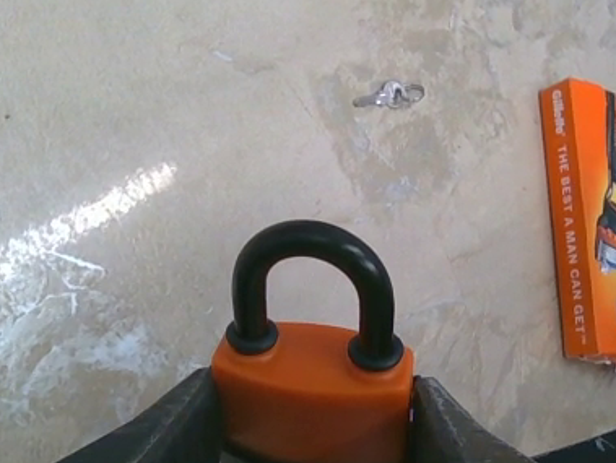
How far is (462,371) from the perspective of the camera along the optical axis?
332 millimetres

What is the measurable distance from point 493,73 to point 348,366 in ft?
1.026

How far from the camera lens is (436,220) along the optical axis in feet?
1.130

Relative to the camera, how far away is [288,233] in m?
0.117

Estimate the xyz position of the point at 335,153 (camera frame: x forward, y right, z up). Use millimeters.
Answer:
(318, 14, 38)

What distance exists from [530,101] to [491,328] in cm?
15.6

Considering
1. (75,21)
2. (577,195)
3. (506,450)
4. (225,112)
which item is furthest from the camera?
(577,195)

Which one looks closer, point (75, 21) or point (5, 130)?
point (5, 130)

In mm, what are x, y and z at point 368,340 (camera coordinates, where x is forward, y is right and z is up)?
(124, 12, -22)

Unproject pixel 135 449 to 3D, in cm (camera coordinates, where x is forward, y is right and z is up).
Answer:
(9.6, -2.6, -3.3)

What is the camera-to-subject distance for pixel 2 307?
228 mm

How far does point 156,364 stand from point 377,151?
6.17 inches

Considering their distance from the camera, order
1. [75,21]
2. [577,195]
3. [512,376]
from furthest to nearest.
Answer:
[577,195]
[512,376]
[75,21]

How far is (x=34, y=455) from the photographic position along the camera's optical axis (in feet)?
0.728

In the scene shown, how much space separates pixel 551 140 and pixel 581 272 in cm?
8.7

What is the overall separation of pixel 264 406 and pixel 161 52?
19.6 centimetres

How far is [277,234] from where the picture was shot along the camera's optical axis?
11.8 centimetres

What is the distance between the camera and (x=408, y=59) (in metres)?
0.357

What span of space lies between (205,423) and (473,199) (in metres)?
0.272

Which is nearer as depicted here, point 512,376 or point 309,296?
point 309,296

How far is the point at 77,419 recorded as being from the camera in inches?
9.11

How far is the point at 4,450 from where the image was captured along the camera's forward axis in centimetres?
21.8

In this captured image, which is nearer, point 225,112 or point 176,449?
point 176,449
